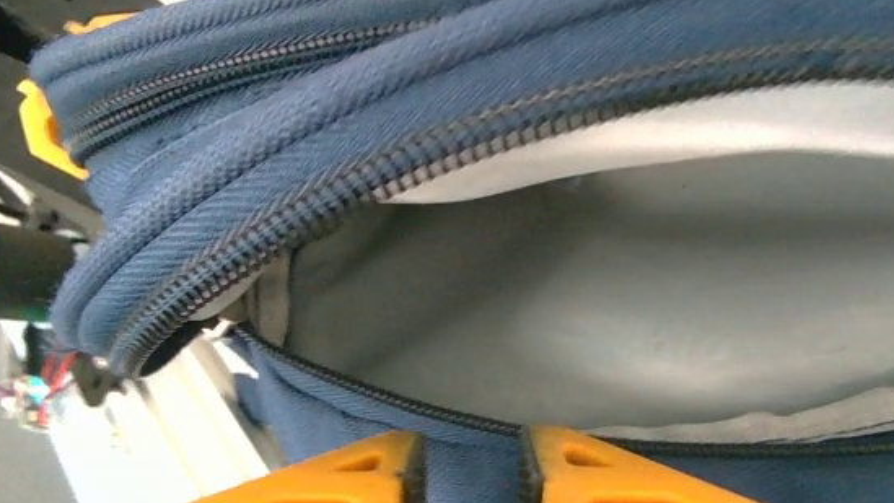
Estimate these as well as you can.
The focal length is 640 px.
### Say someone nudges the zipper at x=837, y=448 straight toward the middle of the picture. Would it slide left or right?
left

### If this photo were printed mirror-reversed across a two-page spread, which page would the zipper at x=837, y=448 be on, right or left?
left

